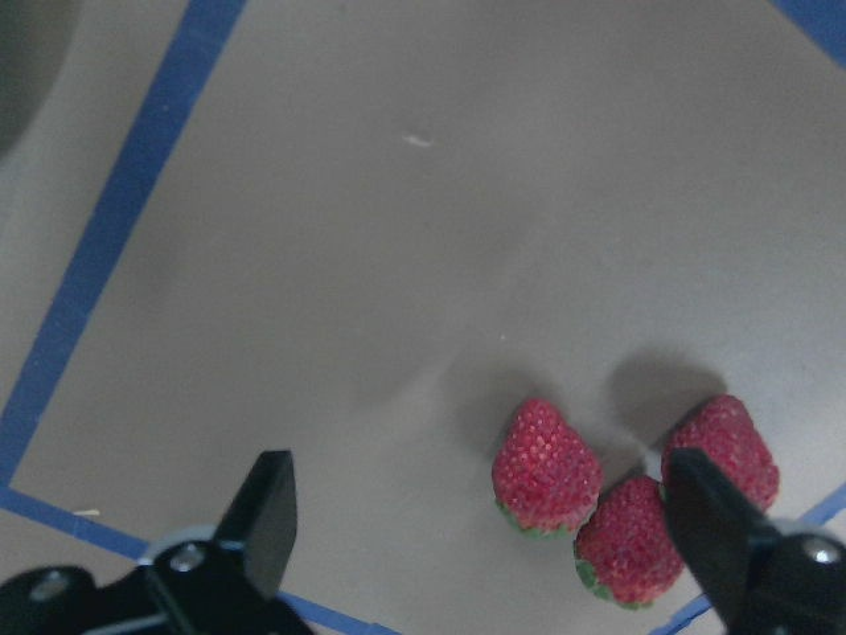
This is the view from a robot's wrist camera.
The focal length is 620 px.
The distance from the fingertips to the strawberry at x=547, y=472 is 2cm.
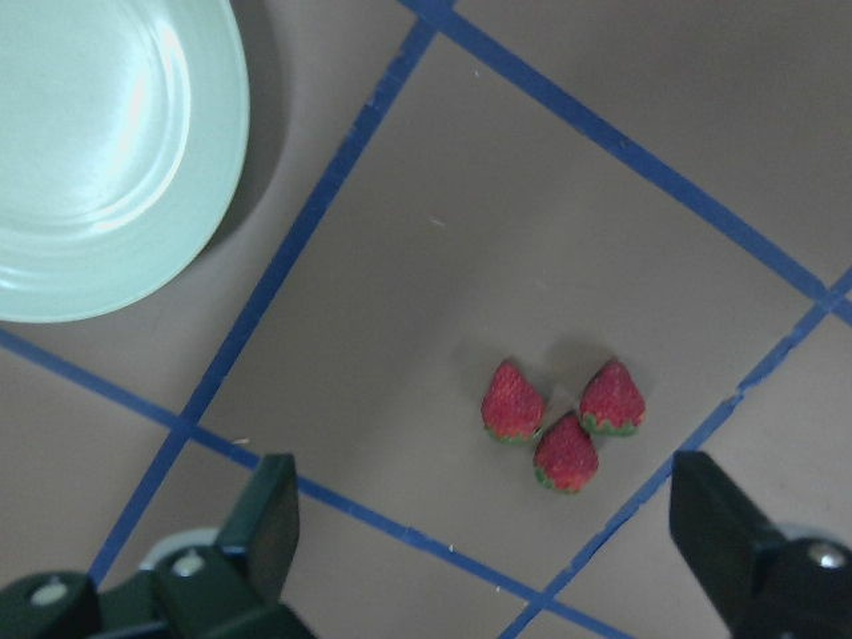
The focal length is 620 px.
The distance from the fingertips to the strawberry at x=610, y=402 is 16cm.
